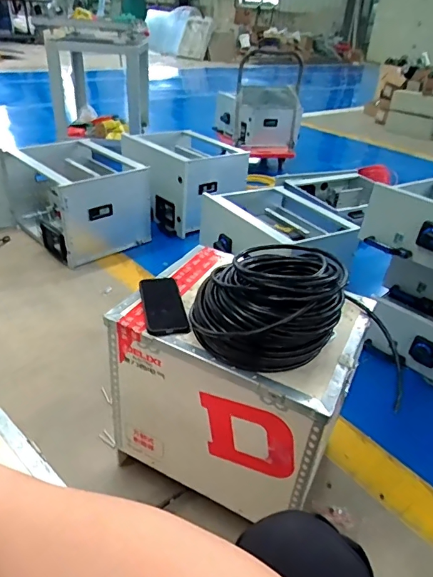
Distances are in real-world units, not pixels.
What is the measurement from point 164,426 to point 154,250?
1270mm

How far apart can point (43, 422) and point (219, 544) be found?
0.991m

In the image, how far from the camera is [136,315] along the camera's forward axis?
2.798ft

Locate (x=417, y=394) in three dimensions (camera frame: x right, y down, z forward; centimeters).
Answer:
(63.9, 33.7, 139.2)

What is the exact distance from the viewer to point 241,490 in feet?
2.903

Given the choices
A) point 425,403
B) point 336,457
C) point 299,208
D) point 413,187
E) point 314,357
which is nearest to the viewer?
point 314,357

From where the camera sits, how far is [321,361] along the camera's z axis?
0.781m

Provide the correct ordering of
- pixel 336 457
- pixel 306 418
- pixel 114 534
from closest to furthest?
pixel 114 534 < pixel 306 418 < pixel 336 457

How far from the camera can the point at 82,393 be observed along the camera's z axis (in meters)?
1.175

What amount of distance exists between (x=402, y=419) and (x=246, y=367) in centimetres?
86.0

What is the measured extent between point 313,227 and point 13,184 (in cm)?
141.4

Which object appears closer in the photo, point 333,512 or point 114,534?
point 114,534

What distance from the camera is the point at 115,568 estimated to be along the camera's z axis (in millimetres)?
233

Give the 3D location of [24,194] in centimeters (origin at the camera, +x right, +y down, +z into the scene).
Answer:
(-90.9, -44.7, 207.8)

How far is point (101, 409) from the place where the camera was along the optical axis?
116.4cm

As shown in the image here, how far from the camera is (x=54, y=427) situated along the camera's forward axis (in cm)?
110.2

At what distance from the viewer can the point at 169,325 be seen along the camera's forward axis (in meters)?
0.820

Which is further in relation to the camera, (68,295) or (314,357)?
(68,295)

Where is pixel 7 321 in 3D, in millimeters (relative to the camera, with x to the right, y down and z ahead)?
(-717, 115, 1505)

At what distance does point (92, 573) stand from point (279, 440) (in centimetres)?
56.5

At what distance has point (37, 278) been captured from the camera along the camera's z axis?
5.758 ft

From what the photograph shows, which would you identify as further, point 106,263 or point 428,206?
point 106,263

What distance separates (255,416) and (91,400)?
58.2 centimetres
